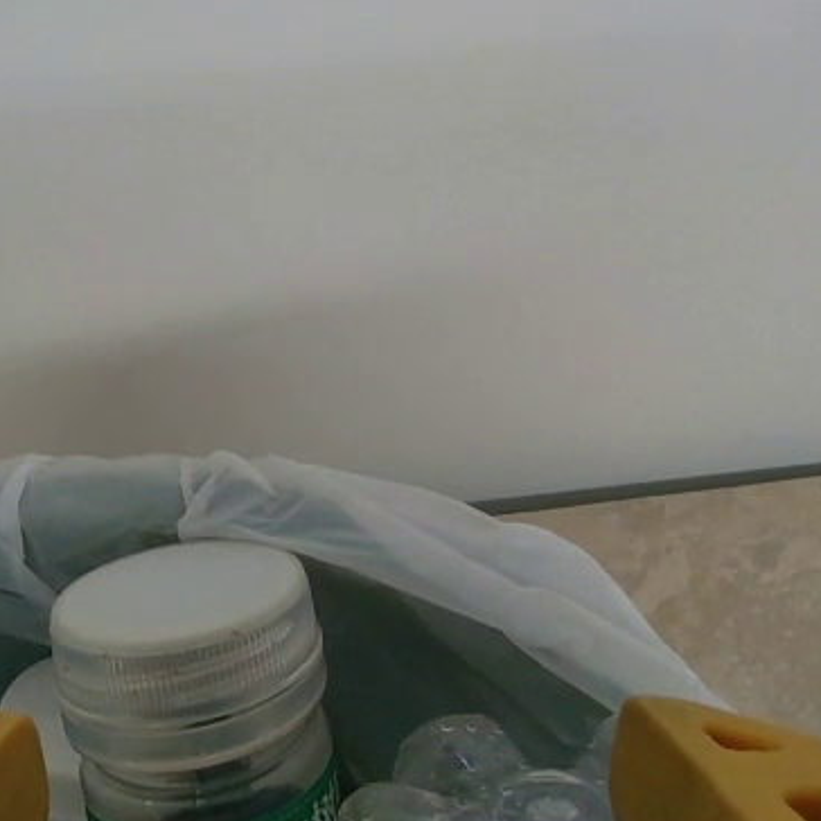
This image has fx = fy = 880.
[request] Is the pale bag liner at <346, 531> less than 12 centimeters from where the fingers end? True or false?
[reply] true
